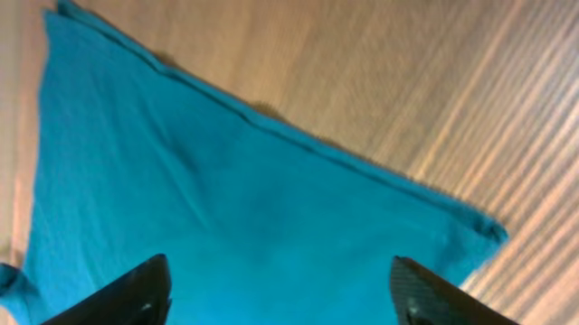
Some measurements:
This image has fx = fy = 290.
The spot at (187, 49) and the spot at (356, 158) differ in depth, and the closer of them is the spot at (356, 158).
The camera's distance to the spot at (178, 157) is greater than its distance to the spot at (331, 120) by 7 cm.
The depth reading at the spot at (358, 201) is 23 cm.
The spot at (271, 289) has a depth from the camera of 28 cm.
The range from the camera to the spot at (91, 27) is 32 cm.
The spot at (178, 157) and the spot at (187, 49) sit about 11 cm from each other.
